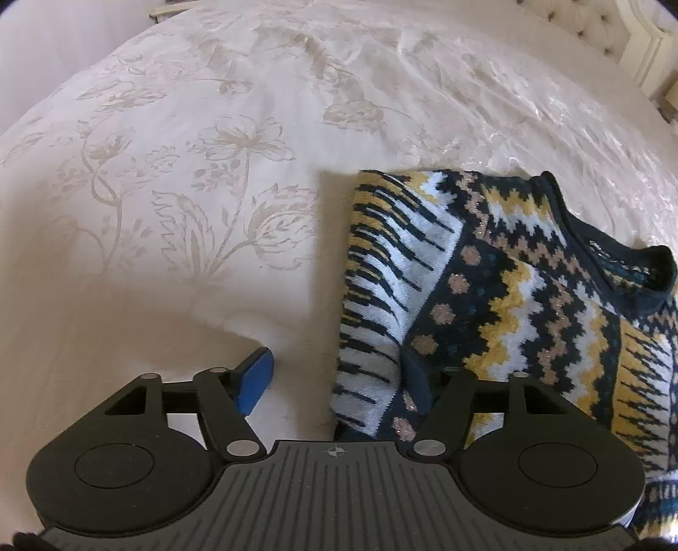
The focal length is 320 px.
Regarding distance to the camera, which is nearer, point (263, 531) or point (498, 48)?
point (263, 531)

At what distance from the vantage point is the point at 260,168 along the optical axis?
7.22 inches

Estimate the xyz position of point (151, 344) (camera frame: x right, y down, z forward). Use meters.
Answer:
(-0.087, 0.029, 0.129)

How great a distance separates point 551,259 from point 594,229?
0.288 feet

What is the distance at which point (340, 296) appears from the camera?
15.3 cm

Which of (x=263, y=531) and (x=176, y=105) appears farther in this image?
(x=176, y=105)

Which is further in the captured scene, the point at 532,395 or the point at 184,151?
the point at 184,151

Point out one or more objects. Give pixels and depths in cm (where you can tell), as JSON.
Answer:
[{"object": "small knitted sweater", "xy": [500, 271], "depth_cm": 15.6}, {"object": "tufted headboard", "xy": [601, 30]}, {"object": "cream bedspread", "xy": [211, 169], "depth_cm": 18.0}]

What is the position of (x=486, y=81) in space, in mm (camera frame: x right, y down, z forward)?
(197, -263, 312)

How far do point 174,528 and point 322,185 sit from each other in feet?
0.58

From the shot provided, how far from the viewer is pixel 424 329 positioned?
137 millimetres

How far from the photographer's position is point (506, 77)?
1.123ft

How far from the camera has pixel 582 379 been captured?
5.22 inches

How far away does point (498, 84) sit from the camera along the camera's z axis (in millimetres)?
316

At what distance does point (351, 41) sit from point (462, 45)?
0.23 meters

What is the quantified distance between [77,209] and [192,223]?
97 mm

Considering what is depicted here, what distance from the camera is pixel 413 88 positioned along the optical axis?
0.26 m

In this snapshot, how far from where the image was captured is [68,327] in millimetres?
124
